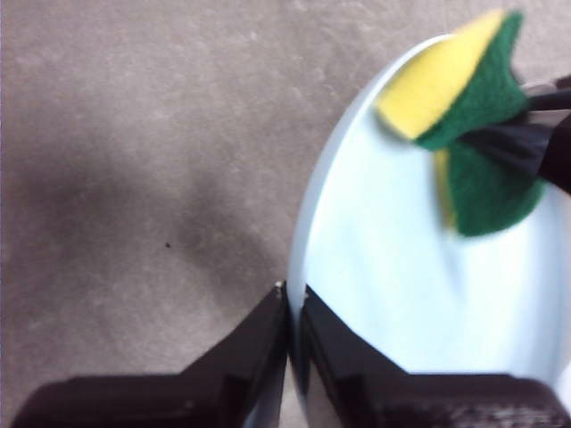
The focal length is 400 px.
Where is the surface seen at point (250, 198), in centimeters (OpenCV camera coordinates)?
(-3.4, -1.3, 32.6)

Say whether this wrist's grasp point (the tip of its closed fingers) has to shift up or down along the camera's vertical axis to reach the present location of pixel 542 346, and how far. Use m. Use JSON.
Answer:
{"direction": "down", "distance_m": 0.044}

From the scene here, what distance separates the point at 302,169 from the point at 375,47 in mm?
194

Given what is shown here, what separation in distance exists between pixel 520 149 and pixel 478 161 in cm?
1.8

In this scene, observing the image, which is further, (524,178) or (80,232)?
(80,232)

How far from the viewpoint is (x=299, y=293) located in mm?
116

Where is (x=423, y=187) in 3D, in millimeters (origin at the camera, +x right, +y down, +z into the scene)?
(58, -12, 178)

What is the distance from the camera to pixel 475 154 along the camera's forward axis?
19.0cm

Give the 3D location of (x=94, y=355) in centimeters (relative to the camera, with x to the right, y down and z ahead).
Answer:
(-12.1, 8.6, 24.9)

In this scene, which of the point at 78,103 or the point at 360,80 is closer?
the point at 78,103

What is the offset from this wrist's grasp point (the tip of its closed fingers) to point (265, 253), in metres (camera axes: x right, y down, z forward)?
(-0.021, 0.004, 0.181)

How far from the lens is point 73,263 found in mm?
262

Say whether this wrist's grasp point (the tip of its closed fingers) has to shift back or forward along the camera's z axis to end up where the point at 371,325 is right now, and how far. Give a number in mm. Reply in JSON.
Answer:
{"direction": "forward", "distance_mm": 26}

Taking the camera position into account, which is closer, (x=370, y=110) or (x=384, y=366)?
(x=384, y=366)

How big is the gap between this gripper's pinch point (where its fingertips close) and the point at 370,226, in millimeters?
46

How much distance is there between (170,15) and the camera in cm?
36.2

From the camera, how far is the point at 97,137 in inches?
11.72

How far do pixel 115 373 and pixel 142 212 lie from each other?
106 millimetres

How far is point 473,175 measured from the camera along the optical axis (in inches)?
7.44

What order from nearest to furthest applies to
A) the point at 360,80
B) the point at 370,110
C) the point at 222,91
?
the point at 370,110 → the point at 222,91 → the point at 360,80

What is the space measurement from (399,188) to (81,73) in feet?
0.881

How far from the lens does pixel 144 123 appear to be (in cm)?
31.5

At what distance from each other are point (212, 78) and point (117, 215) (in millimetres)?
149

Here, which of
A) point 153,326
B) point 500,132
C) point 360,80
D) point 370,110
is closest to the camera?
point 370,110

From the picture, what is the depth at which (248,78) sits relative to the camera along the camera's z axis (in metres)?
0.370

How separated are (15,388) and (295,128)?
0.278 m

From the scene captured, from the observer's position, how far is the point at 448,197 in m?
0.186
